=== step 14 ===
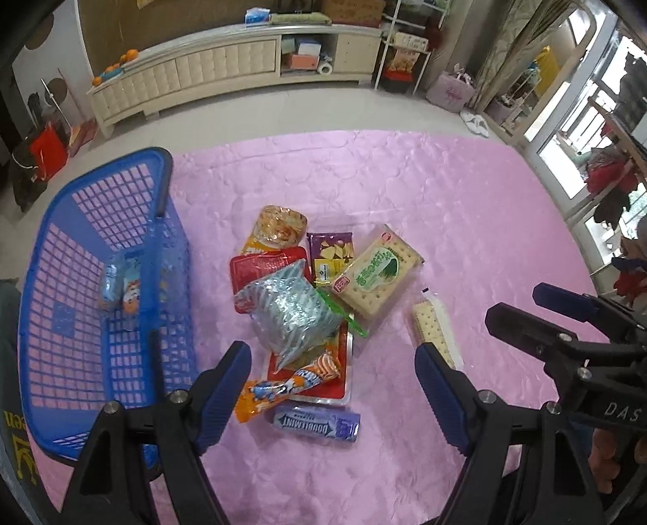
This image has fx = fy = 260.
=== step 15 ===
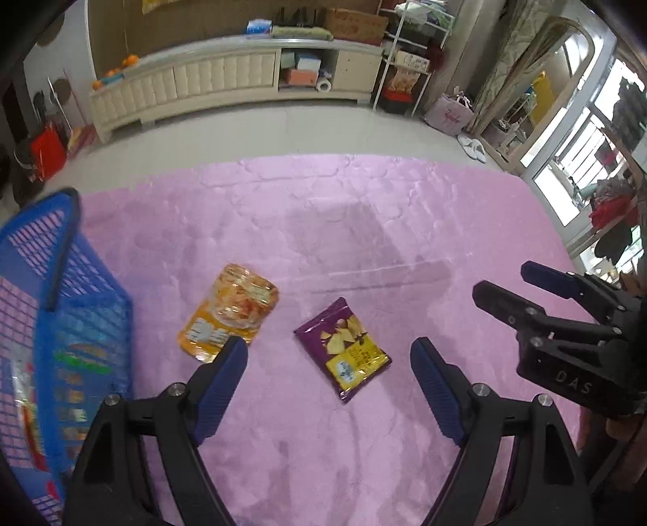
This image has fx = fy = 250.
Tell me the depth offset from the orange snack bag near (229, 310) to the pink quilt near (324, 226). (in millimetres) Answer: 66 mm.
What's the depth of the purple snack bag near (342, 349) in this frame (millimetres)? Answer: 197 mm.
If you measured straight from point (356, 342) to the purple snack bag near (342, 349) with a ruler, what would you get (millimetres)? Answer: 13 mm.
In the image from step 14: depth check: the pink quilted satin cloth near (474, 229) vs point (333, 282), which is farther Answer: The pink quilted satin cloth near (474, 229).
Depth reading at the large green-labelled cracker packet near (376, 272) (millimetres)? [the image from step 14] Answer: 249 mm.
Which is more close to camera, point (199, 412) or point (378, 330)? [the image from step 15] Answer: Point (199, 412).
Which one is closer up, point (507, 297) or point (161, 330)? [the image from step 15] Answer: Point (507, 297).
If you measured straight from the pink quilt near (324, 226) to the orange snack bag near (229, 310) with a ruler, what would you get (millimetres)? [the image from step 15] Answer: 131 mm.
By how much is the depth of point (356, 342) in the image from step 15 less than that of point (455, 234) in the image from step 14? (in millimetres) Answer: 103 mm.
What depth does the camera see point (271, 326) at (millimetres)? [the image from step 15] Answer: 205 mm.
